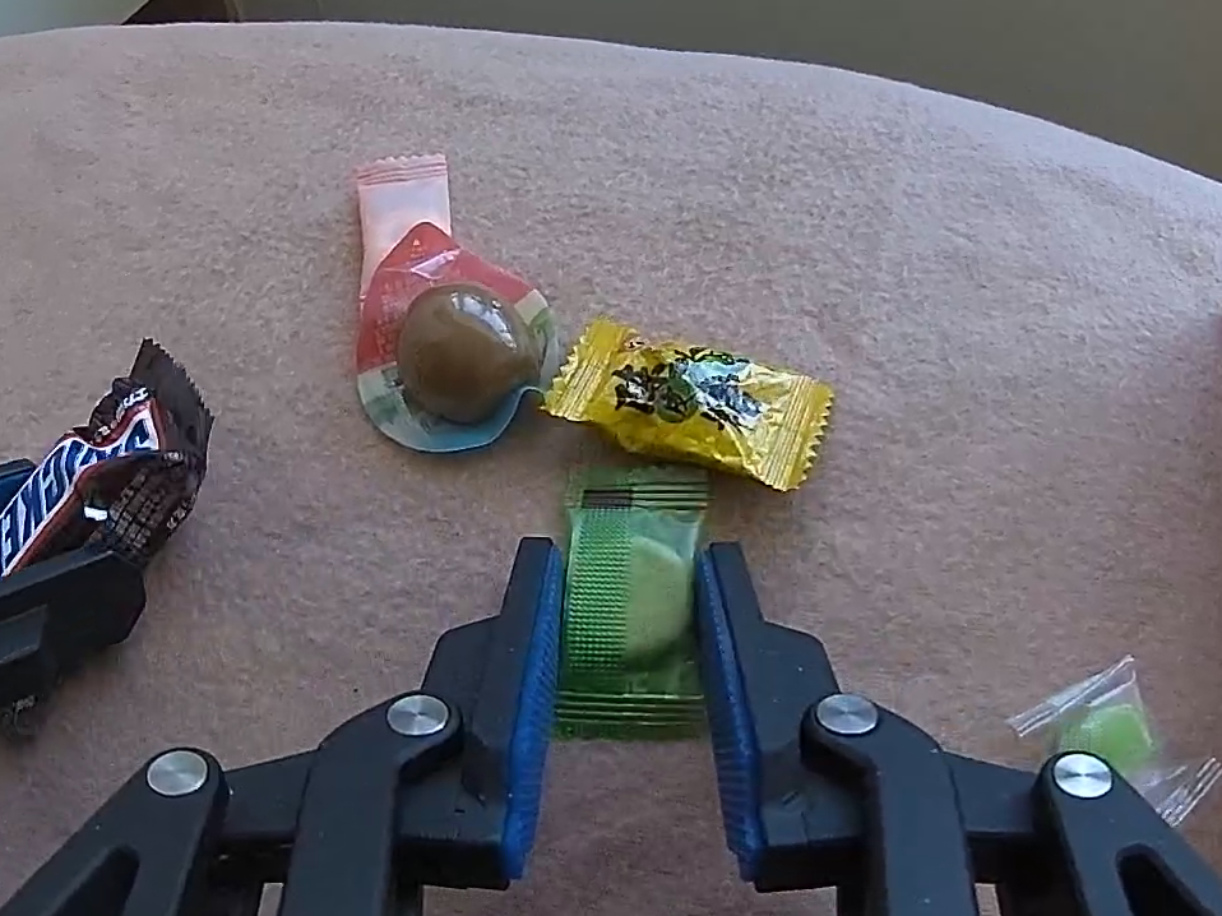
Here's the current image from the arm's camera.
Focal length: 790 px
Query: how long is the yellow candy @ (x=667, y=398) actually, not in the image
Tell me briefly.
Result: The longest measurement of the yellow candy @ (x=667, y=398) is around 4.7 cm.
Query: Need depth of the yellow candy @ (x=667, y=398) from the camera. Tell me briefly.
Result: In camera coordinates, the yellow candy @ (x=667, y=398) has a depth of 13.6 cm.
